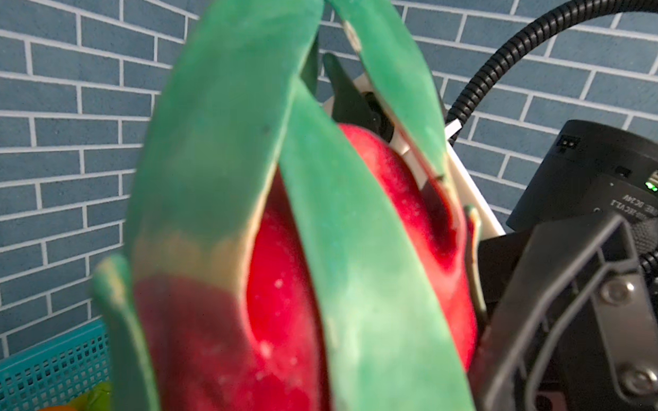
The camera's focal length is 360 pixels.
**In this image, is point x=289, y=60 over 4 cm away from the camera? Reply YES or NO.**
YES

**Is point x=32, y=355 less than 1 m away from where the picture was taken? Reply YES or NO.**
YES

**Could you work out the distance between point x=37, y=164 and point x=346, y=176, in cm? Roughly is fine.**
58 cm

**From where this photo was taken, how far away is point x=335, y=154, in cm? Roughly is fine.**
6 cm

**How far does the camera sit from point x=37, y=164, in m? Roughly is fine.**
0.48 m

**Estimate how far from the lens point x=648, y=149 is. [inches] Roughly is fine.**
6 in

